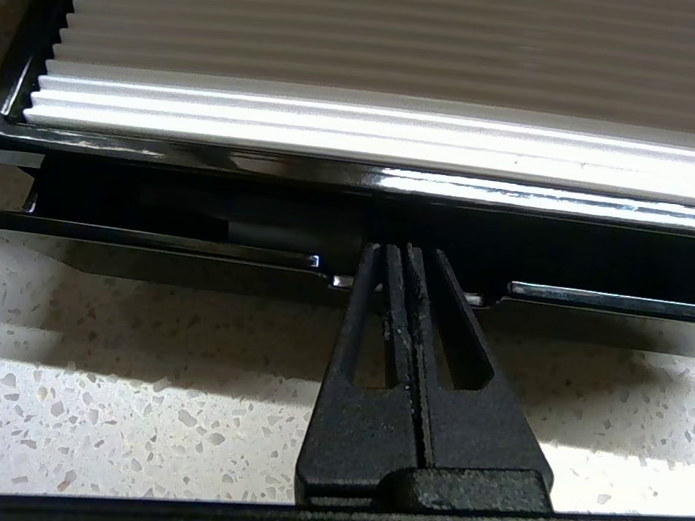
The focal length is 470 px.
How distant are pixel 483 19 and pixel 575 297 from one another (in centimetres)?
7.5

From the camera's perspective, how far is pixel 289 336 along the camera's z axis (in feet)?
0.501

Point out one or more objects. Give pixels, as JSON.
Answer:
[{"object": "black drawer", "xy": [152, 242]}]

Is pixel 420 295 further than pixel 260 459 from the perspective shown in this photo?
No

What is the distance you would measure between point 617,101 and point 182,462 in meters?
0.157

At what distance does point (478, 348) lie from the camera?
88mm

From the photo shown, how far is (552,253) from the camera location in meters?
0.115

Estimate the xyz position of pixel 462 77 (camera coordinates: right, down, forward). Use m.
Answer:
(0.029, -0.046, 0.117)

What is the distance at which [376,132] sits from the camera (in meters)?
0.110

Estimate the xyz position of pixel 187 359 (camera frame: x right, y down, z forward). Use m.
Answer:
(-0.051, 0.031, 0.152)

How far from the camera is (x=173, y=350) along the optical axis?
15.3 centimetres

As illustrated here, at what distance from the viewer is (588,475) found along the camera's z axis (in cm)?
13.8

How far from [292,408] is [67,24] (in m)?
0.124

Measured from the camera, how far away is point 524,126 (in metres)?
0.111

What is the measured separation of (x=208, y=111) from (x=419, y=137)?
1.99 inches

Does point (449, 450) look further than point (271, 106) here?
No

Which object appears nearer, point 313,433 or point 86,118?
point 313,433

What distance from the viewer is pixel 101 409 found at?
0.491 ft
